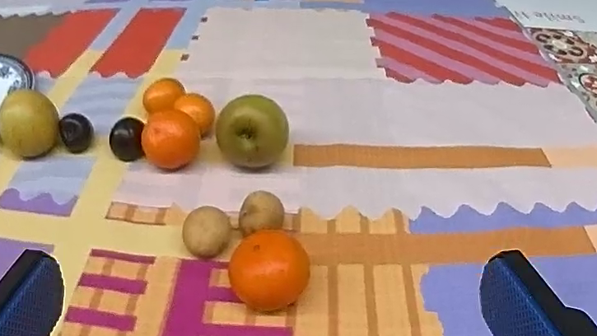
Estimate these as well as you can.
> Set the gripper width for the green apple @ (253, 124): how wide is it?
4.7 cm
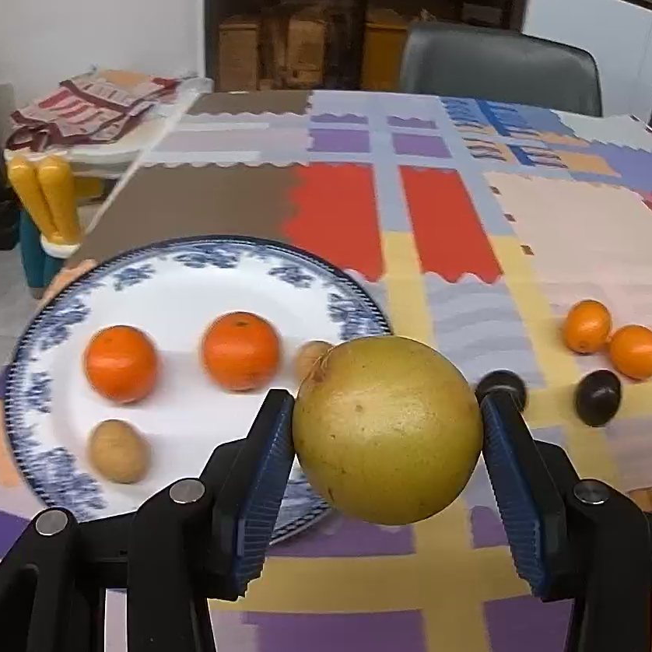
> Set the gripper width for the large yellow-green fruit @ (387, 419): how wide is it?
4.6 cm
